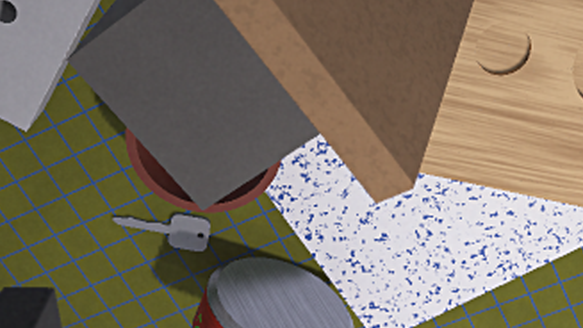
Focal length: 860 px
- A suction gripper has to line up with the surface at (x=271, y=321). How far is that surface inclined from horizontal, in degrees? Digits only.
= 90
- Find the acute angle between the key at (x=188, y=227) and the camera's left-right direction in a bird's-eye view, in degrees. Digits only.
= 11
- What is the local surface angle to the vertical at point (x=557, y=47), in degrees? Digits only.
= 90
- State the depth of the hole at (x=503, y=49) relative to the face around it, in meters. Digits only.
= 0.003
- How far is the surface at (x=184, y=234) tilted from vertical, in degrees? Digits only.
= 90
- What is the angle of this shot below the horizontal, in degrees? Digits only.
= 63
